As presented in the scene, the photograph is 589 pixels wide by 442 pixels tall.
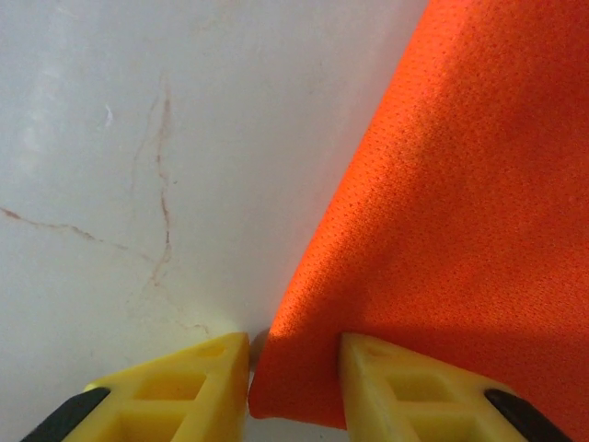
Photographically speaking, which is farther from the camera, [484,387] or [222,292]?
[222,292]

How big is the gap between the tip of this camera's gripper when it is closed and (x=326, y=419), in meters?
0.020

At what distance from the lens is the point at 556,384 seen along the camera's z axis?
0.307ft

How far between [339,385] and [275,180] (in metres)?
0.054

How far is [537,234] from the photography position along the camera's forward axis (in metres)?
0.082

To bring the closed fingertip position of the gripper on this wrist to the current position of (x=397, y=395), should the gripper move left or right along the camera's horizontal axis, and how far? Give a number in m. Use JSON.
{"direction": "right", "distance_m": 0.020}

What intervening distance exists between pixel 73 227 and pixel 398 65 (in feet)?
0.263

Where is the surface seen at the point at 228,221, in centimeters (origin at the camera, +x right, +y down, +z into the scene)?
(-1.5, 0.0, 8.3)

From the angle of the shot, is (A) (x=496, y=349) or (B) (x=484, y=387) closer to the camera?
(B) (x=484, y=387)

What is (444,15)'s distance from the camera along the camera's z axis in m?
0.069

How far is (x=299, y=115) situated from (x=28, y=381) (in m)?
0.096

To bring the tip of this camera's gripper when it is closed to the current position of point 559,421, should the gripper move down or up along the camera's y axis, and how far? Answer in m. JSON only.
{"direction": "down", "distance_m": 0.021}

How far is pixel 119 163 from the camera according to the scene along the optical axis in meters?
0.079

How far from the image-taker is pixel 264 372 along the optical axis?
0.088 metres

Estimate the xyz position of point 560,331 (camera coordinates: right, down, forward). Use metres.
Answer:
(0.067, 0.028, 0.090)

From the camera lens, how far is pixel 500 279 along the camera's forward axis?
0.280 feet

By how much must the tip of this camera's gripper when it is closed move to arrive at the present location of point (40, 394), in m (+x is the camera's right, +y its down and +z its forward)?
(-0.068, 0.012, 0.000)

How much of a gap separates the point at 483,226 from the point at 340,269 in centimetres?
3.4

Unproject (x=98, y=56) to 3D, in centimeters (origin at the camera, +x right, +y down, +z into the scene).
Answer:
(-3.9, -3.3, 7.2)

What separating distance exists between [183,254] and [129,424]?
0.121 ft

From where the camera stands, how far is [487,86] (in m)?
0.071

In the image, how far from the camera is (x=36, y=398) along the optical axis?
3.72 inches

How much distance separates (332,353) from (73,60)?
0.086 metres

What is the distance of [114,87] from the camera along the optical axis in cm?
7.4
